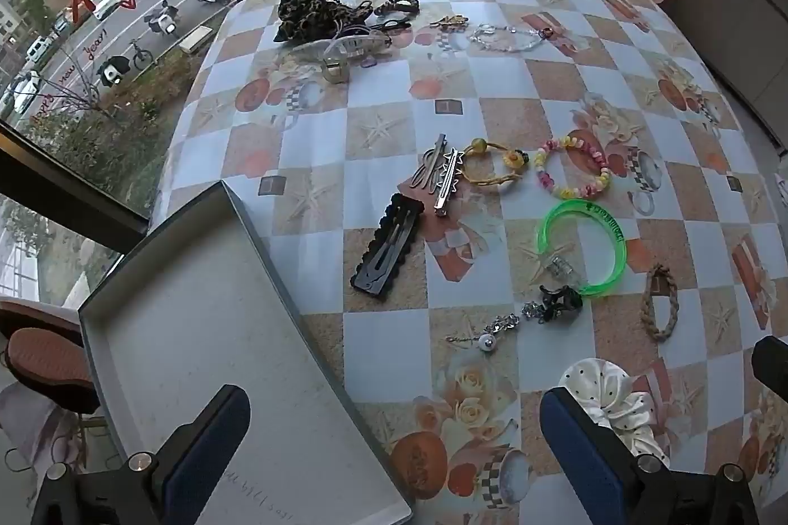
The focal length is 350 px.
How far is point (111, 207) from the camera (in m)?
0.58
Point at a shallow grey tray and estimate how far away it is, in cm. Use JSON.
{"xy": [231, 353], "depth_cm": 25.3}
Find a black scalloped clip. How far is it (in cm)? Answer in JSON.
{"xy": [389, 253], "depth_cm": 26.0}
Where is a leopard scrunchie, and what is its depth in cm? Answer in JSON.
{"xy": [308, 12], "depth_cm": 30.9}
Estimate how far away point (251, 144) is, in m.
0.30
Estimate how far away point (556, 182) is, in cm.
26.5
